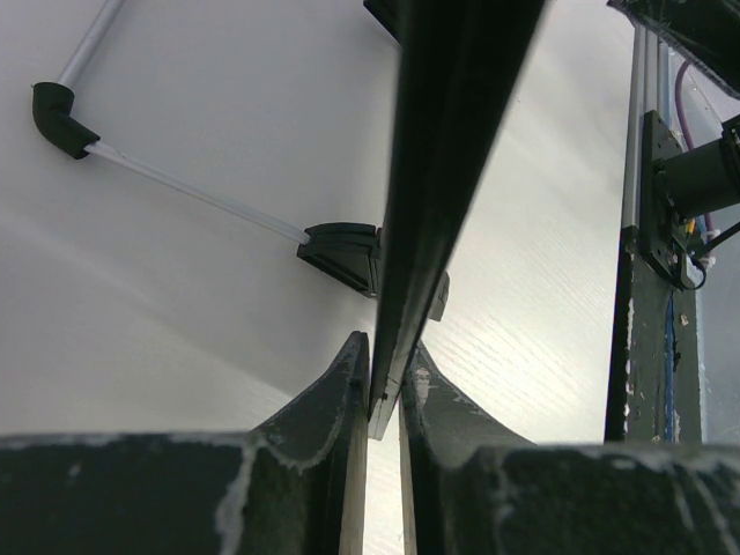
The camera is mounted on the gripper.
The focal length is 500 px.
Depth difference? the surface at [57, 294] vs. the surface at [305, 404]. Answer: Approximately 61 millimeters.
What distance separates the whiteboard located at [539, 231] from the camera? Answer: Looks like 329 millimeters.
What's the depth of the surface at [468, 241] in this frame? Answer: The camera is 282 millimeters from the surface at [468, 241].
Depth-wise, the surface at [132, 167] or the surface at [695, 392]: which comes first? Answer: The surface at [132, 167] is closest.
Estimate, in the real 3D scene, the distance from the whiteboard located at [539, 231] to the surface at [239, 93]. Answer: Approximately 210 millimeters.
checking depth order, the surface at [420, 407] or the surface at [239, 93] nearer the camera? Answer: The surface at [420, 407] is nearer the lens.
